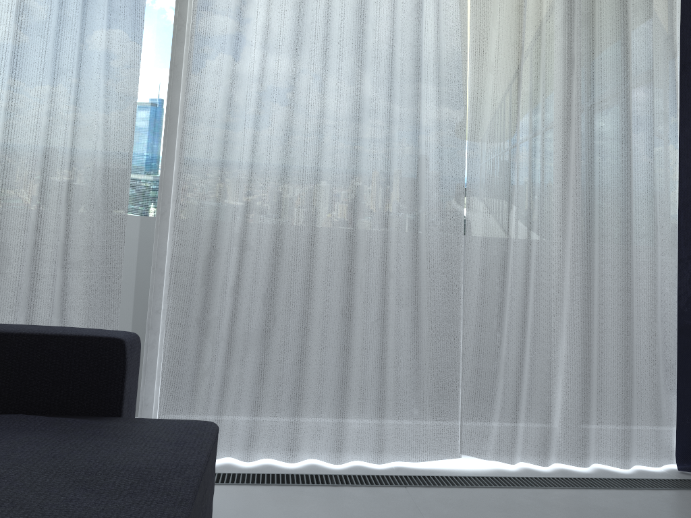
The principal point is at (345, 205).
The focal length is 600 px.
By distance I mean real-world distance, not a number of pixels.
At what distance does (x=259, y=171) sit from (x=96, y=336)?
918 mm

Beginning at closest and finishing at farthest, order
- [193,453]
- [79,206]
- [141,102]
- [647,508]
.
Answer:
[193,453] → [647,508] → [79,206] → [141,102]

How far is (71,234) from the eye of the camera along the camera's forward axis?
7.15ft

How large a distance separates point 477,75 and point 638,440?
1.58m

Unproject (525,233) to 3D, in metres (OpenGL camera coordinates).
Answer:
(0.72, -0.11, -2.37)

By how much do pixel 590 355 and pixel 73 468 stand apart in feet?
6.27

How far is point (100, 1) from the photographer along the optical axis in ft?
7.71

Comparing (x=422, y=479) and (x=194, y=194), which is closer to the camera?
(x=422, y=479)

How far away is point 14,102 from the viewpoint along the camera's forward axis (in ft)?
7.25

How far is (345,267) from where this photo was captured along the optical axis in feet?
7.37

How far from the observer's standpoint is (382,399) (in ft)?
7.27

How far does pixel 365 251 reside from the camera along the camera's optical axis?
2318mm

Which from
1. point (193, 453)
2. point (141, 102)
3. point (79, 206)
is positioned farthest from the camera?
point (141, 102)

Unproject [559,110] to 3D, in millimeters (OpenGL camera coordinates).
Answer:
(876, 391, -2437)

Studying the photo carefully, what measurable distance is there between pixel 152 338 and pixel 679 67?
97.1 inches

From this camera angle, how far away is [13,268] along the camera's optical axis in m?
2.20

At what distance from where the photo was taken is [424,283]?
231 cm

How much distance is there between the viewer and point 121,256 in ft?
7.31

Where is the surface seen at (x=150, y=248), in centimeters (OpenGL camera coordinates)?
(-77, -17, -235)

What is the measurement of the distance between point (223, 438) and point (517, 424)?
1105 mm

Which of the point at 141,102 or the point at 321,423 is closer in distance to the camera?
the point at 321,423

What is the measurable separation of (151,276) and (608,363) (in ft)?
6.02

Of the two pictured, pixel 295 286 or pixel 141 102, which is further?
pixel 141 102
